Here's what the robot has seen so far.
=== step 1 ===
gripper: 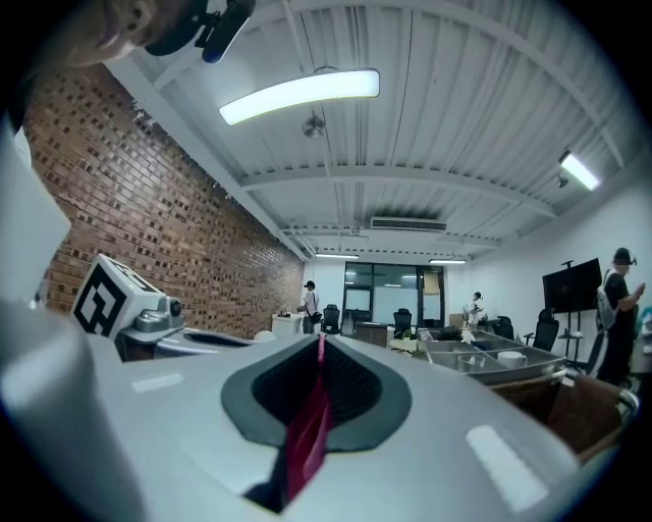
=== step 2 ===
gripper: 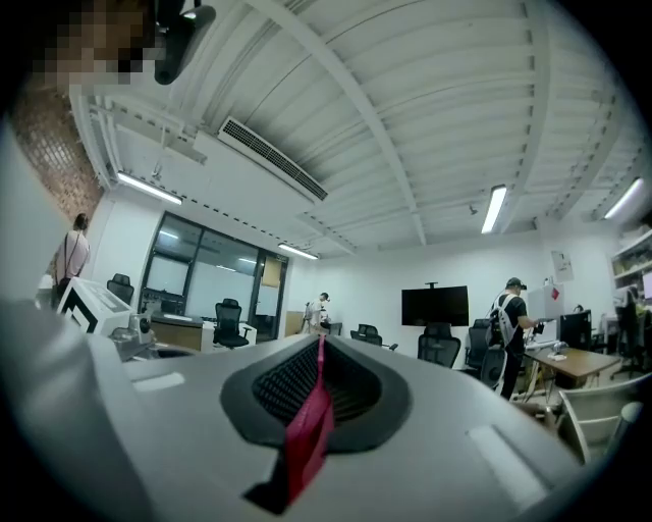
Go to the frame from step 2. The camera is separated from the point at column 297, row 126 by 4.8 feet.
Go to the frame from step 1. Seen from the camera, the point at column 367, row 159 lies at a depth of 6.1 feet.
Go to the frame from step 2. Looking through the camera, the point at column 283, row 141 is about 5.3 feet away.
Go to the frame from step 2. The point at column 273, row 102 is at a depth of 3.9 feet.
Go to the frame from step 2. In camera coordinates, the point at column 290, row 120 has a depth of 4.5 feet.
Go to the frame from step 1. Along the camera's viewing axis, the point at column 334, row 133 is 5.2 feet out.
